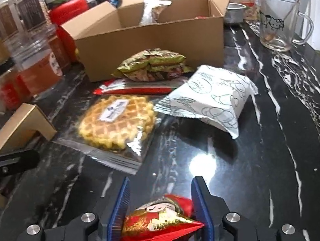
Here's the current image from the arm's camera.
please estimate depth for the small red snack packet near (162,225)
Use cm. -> 8.0 centimeters
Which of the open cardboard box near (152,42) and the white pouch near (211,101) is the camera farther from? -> the open cardboard box
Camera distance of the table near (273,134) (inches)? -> 7.0 inches
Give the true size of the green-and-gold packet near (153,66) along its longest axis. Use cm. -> 8.2 centimeters
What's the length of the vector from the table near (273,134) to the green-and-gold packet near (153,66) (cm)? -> 15.8 centimeters
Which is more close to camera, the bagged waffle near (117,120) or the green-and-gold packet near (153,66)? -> the bagged waffle
